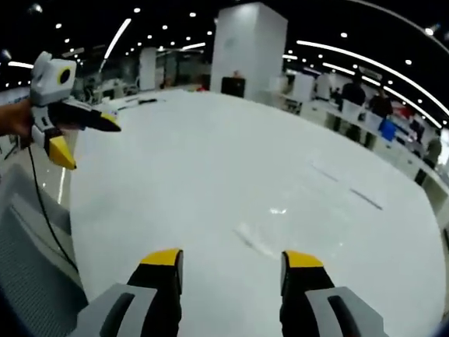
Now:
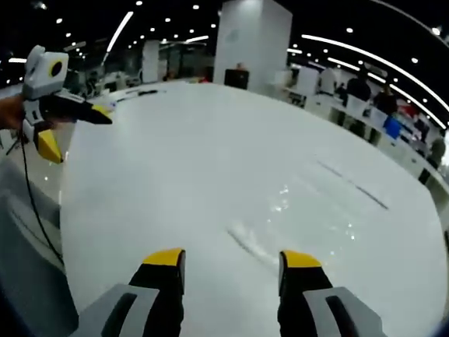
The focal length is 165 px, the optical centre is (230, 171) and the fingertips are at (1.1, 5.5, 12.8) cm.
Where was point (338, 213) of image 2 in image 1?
[336, 215]
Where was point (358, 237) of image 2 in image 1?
[355, 237]
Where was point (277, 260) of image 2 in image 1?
[279, 259]
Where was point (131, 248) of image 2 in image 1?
[141, 250]
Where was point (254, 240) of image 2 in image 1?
[258, 239]
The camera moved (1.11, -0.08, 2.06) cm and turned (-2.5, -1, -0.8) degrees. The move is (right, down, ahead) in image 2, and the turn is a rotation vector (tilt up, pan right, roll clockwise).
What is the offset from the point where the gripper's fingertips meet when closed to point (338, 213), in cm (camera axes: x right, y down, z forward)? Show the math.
Same point in image 1: (336, 215)
Lens distortion: too large to triangulate
Depth by eye ≈ 25.8 cm
Right of the camera ≈ 20.6 cm
Down from the camera ≈ 7.9 cm
Offset = (right, down, depth) − fingertips = (20.6, 7.9, 25.8) − (1.1, 5.5, 12.8) = (19.5, 2.4, 13.0) cm
Is that point where the fingertips would close? no
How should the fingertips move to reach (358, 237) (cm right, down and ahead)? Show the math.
Same point in image 1: (355, 237)
Lens distortion: too large to triangulate
Depth by eye ≈ 21.2 cm
Right of the camera ≈ 22.9 cm
Down from the camera ≈ 11.8 cm
Offset = (right, down, depth) − fingertips = (22.9, 11.8, 21.2) − (1.1, 5.5, 12.8) = (21.8, 6.3, 8.4) cm
Is that point where the fingertips would close? no
